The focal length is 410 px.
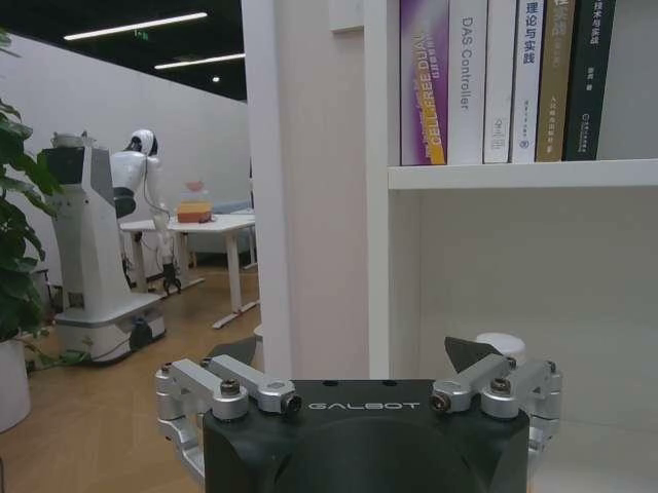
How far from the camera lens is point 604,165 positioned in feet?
0.91

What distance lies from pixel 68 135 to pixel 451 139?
8.275 feet

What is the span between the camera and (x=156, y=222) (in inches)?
104.83

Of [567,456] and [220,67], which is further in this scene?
[220,67]

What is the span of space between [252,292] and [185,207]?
95.6 centimetres

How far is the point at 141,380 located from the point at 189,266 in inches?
105.98

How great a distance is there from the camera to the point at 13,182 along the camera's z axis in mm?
1780

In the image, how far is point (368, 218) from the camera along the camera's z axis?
342 millimetres

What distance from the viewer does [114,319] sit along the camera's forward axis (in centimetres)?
236.3

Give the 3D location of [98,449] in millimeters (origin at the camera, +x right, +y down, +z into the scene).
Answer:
(-954, 817, 1648)

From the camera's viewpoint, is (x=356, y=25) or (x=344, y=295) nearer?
(x=356, y=25)

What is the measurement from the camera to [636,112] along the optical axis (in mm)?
462

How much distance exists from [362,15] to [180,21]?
22.168ft

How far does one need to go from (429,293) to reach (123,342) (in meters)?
2.38

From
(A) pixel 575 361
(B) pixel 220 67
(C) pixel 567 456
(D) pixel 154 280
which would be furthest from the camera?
(B) pixel 220 67

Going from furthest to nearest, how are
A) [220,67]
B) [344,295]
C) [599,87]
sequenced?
[220,67], [344,295], [599,87]

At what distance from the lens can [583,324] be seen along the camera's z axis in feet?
1.70

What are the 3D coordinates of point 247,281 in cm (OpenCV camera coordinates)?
(-81.5, 30.2, 398.7)

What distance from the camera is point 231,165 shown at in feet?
17.51

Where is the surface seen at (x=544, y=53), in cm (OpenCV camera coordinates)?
(17.3, -15.9, 32.2)

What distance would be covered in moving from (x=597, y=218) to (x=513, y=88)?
0.825 ft

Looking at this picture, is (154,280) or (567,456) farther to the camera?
(154,280)

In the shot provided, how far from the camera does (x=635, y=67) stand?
454 millimetres
